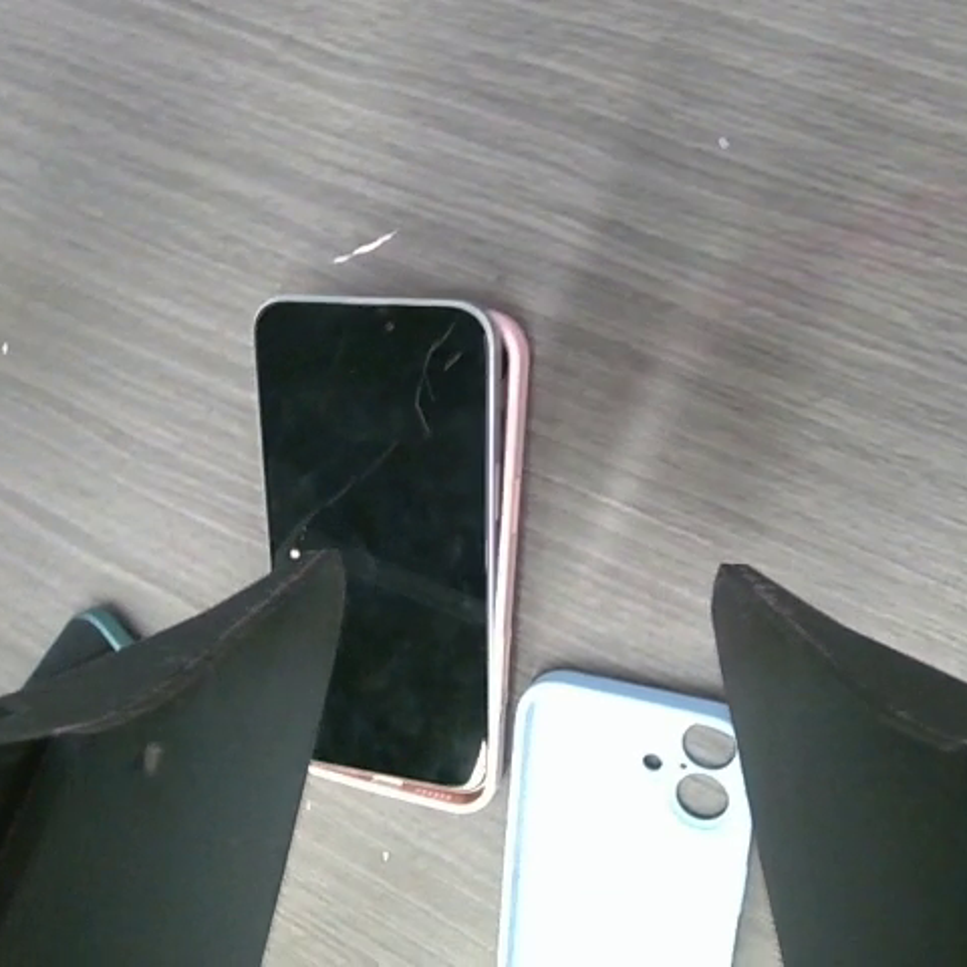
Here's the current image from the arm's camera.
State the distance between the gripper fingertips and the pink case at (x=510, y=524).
The pink case at (x=510, y=524) is 9.2 centimeters away.
